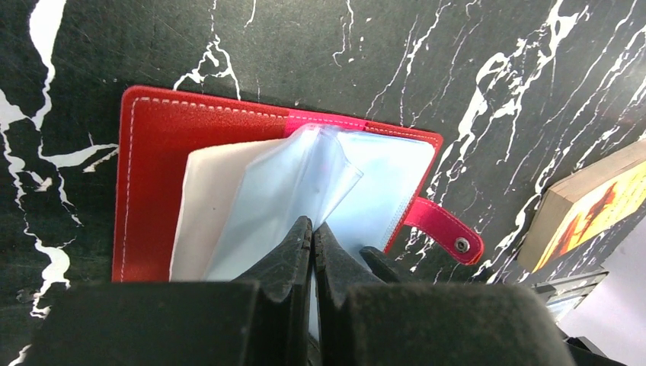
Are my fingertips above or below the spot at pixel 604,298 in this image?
above
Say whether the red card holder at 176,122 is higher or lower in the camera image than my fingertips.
higher
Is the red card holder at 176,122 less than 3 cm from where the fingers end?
no
